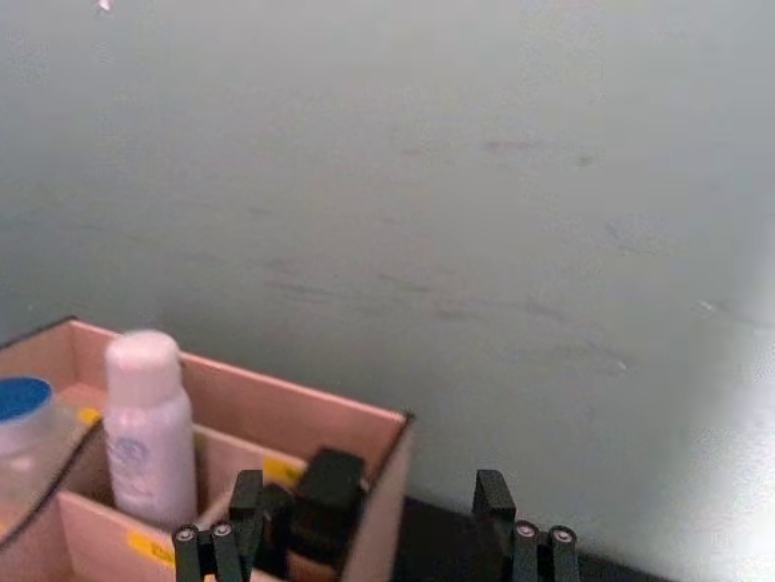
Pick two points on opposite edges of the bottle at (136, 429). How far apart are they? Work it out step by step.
True size ≈ 4.2 cm
Endpoints: (106, 432), (192, 426)
Size in the image = √((192 − 106)² + (432 − 426)²) = 86 px
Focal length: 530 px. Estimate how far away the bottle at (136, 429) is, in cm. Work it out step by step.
Depth = focal length × true size / size in the image = 530 × 4.2 / 86 = 25.9 cm
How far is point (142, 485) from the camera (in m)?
0.272
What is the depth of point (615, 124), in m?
0.305
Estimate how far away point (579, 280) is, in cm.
34.5
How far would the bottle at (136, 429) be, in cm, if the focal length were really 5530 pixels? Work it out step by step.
Depth = focal length × true size / size in the image = 5530 × 4.2 / 86 = 270.1 cm
